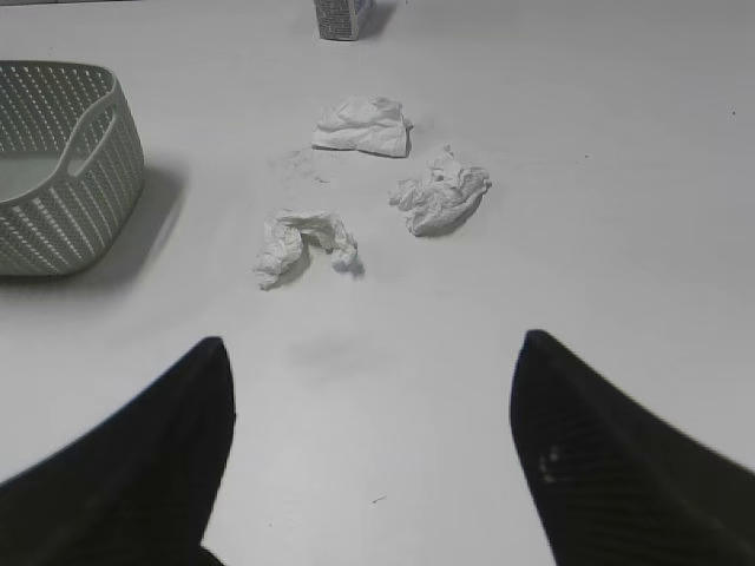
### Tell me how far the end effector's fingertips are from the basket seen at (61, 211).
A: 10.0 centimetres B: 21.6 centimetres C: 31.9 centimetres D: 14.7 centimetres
C

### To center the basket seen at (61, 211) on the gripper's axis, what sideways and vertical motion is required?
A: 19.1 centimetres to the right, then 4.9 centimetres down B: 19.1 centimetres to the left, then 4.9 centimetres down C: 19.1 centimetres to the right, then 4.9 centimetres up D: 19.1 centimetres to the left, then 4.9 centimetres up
B

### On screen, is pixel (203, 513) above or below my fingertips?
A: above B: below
B

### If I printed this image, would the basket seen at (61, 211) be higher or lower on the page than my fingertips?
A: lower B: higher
B

